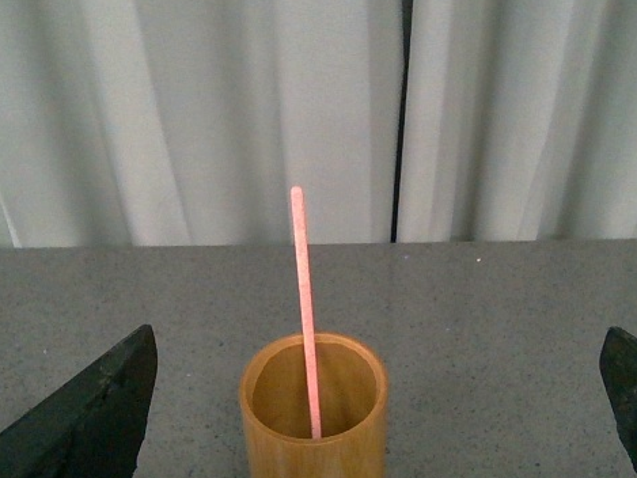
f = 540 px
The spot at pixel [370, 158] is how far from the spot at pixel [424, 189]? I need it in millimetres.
roughly 75 millimetres
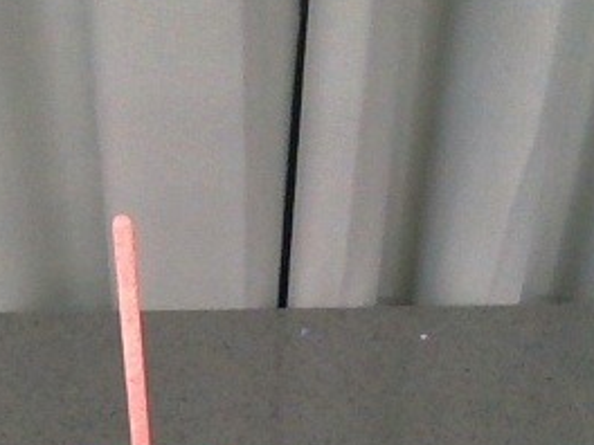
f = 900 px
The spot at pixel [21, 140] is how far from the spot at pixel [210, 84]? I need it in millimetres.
roughly 136 millimetres
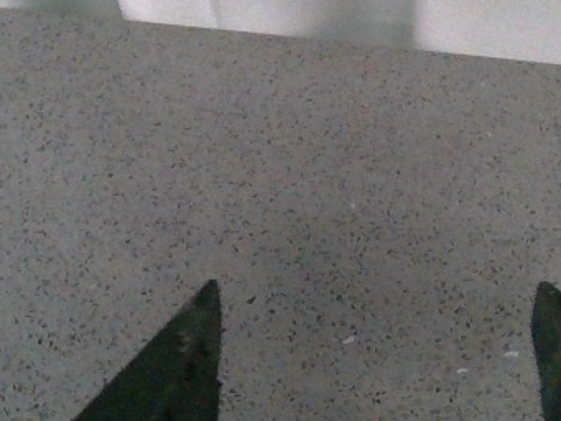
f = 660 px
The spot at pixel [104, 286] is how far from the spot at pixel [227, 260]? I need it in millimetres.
roughly 56 millimetres
